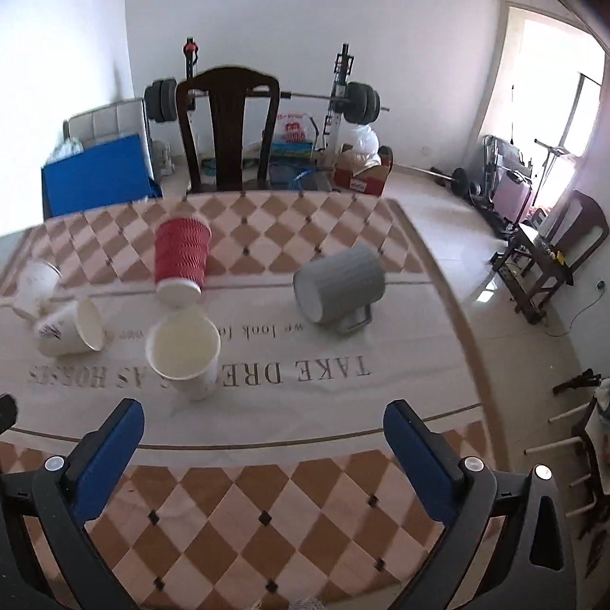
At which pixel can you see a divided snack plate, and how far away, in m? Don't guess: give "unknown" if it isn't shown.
unknown
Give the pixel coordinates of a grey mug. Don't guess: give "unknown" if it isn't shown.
(338, 285)
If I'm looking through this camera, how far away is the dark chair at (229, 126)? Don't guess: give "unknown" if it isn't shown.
1.014 m
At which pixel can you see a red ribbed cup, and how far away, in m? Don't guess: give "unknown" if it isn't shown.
(181, 257), 0.374 m
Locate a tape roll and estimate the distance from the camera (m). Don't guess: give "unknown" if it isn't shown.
unknown
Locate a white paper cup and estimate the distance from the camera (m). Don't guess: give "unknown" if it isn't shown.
(184, 352), 0.293 m
